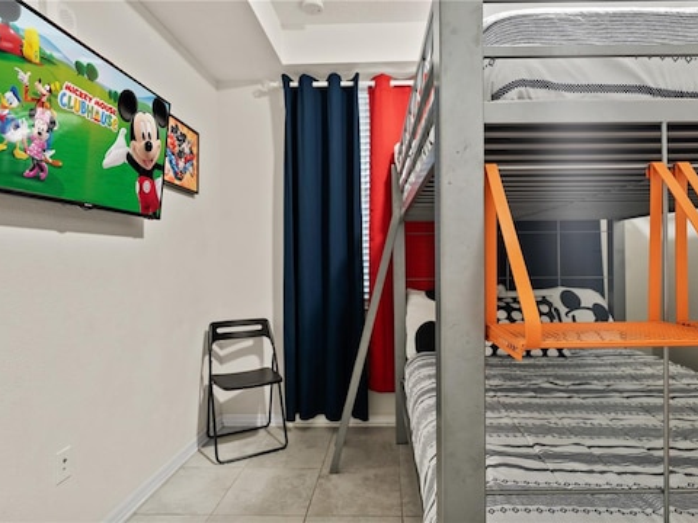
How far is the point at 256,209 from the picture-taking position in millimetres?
3017

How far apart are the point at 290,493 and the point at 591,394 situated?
1.43 meters

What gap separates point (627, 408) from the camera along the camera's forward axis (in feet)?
5.01

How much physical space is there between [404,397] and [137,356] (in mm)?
1379

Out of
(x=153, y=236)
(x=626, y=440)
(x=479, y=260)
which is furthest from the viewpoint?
(x=153, y=236)

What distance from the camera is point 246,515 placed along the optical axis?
1.96 meters

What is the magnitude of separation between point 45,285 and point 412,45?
2311mm

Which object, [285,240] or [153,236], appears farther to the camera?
[285,240]

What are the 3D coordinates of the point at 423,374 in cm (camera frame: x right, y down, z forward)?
(35, 51, 201)

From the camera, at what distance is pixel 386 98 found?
2843mm

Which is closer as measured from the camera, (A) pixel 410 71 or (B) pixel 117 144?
(B) pixel 117 144

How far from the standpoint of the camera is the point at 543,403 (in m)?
1.62

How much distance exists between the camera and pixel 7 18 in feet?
4.29

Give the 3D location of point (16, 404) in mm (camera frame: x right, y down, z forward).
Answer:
(-1026, 445, 1463)

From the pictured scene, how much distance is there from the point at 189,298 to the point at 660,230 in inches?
94.2

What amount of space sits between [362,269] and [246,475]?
4.42 ft

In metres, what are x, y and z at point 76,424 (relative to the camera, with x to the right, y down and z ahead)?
(-1.00, 0.60, 1.72)

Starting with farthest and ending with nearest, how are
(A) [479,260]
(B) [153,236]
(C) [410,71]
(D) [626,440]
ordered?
(C) [410,71]
(B) [153,236]
(D) [626,440]
(A) [479,260]

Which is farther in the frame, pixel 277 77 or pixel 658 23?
pixel 277 77

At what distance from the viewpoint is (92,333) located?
71.0 inches

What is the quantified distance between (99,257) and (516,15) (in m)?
1.73

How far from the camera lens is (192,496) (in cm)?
214

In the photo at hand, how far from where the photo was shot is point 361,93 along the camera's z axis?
3028mm
